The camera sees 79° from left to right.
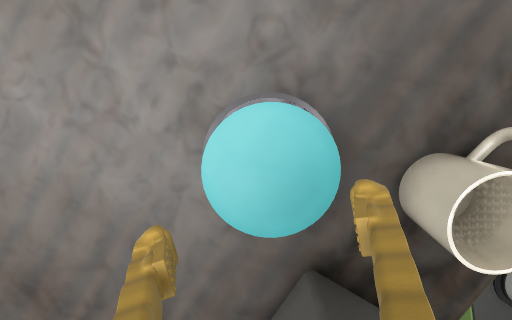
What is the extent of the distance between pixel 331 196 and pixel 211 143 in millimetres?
104

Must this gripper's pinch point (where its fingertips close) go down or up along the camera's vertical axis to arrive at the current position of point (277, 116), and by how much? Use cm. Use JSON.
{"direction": "up", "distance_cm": 6.7}

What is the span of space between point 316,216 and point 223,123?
0.344 feet

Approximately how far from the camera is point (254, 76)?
0.914 feet

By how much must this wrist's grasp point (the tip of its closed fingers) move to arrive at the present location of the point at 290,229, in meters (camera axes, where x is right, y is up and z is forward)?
(0.025, -0.022, 0.082)

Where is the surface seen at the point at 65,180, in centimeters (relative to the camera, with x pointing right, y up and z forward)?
(-18.4, -2.0, 29.9)

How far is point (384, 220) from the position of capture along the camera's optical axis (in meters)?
0.12

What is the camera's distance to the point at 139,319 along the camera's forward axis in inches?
3.84

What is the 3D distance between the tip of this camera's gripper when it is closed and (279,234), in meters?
0.09

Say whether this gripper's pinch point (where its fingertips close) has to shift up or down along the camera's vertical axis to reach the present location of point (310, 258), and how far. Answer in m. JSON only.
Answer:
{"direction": "down", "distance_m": 0.065}

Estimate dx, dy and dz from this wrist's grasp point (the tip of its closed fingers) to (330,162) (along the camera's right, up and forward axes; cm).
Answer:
(5.4, 3.3, 7.0)

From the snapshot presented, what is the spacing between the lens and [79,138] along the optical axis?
0.29 m

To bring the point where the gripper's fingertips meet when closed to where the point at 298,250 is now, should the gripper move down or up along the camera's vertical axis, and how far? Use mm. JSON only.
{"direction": "down", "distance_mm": 56}

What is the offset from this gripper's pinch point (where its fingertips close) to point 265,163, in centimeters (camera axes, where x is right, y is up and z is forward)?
(0.4, 3.2, 7.0)

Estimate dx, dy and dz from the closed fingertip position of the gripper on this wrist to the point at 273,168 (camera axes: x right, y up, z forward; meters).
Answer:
(0.010, 0.028, 0.071)

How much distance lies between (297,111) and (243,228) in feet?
0.34

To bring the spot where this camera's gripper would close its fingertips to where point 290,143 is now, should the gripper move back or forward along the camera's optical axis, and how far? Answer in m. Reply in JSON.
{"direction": "forward", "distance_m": 0.067}

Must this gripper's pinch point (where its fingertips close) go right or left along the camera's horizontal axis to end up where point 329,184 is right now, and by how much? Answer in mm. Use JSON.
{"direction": "right", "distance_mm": 54}

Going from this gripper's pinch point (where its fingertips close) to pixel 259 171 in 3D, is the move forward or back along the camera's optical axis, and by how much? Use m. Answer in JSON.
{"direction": "forward", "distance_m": 0.071}

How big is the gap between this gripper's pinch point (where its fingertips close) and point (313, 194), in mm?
86
